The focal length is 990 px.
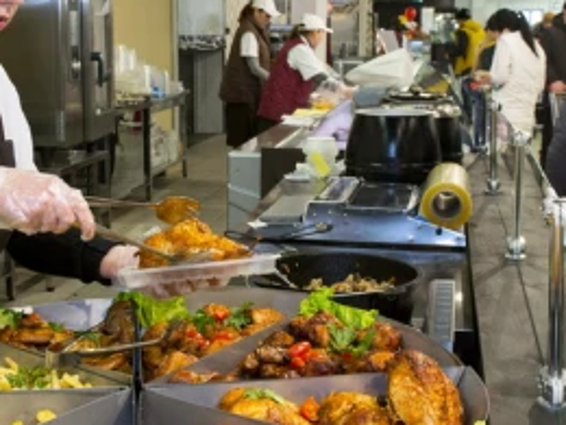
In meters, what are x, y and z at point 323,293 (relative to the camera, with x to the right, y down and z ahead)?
(0.08, 0.16, 1.99)

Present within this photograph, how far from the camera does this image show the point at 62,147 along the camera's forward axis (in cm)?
697

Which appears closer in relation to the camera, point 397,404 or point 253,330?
point 397,404

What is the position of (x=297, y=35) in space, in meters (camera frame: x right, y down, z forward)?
(0.13, -1.58, 8.83)

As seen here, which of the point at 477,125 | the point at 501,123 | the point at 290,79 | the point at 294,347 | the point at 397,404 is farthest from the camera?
the point at 290,79

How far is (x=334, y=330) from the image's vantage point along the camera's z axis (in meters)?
1.84

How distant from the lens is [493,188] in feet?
11.3

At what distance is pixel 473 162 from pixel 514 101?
17.4 ft

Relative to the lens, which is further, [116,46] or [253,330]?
[116,46]

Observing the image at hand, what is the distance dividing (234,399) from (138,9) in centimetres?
995

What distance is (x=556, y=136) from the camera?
4370mm

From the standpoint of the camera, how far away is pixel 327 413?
150cm

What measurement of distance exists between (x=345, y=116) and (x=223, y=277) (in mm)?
3501

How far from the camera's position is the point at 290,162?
4.44 metres

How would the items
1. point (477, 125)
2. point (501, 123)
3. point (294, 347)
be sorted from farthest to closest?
point (477, 125) > point (501, 123) > point (294, 347)

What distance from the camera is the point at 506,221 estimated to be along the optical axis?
2.99 metres

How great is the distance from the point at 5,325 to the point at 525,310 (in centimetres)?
106

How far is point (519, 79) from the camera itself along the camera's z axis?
9.43m

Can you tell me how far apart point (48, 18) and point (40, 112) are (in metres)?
0.65

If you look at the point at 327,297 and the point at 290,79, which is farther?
the point at 290,79

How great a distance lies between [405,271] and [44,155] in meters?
5.23

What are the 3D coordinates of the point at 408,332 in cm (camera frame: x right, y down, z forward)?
(23, 22, 180)

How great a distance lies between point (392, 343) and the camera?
1.79m
